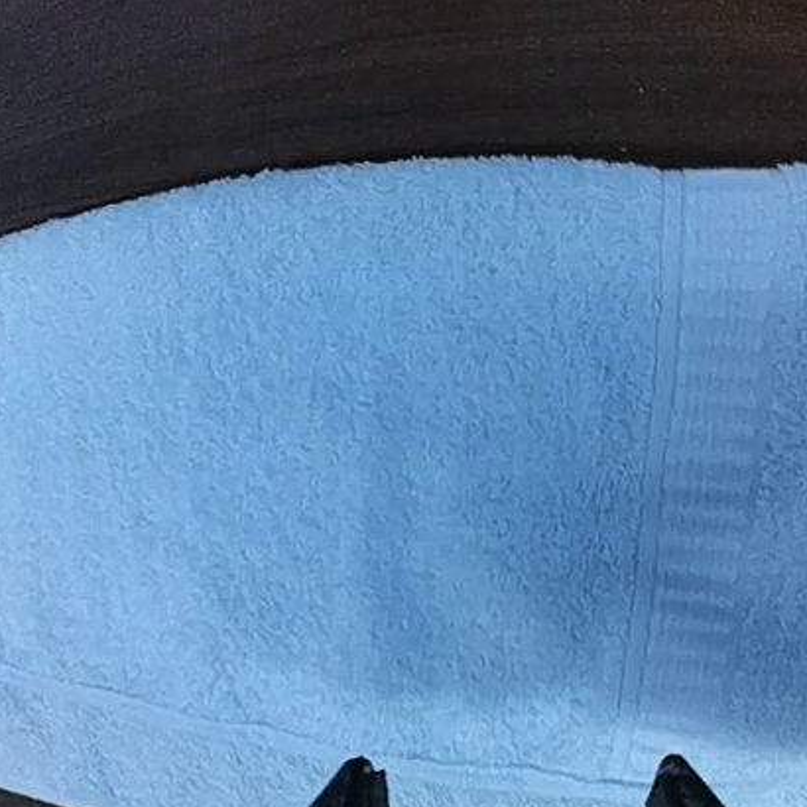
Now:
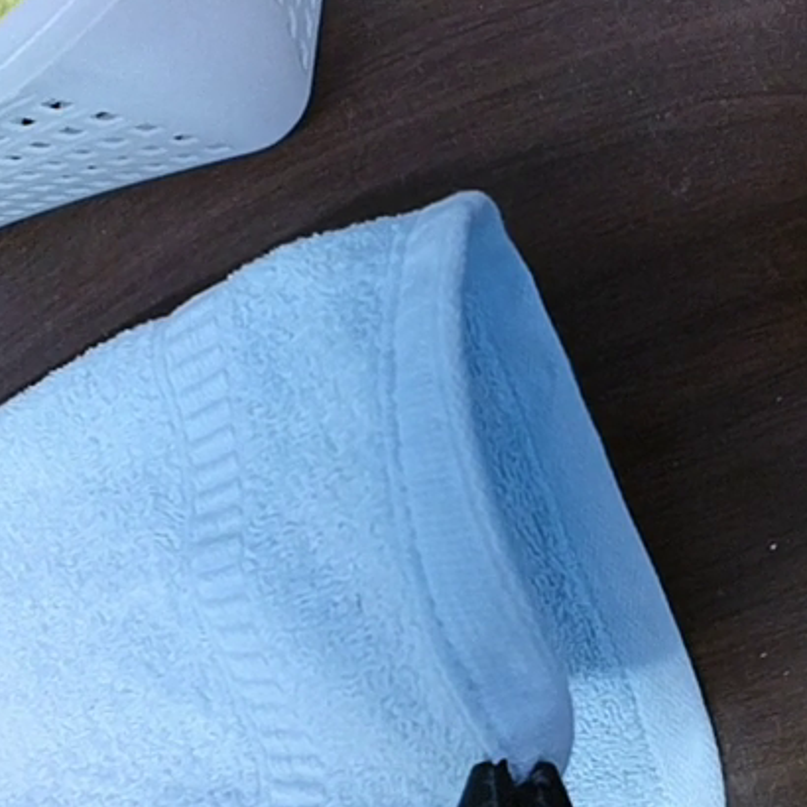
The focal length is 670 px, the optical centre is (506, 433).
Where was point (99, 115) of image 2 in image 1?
out of view
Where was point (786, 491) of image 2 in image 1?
out of view
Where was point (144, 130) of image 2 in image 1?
out of view
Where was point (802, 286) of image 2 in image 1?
out of view
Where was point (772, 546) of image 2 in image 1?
out of view
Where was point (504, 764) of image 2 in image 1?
on the gripper
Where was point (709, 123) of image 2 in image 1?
out of view
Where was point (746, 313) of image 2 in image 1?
out of view
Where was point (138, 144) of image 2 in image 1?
out of view
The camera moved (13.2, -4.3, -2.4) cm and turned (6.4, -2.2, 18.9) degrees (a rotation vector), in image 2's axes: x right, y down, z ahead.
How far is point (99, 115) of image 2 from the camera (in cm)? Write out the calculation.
In image 1: out of view, so can't triangulate
Depth ≈ 10.7 cm
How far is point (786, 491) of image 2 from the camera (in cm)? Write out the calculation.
In image 1: out of view, so can't triangulate
Depth ≈ 13.9 cm
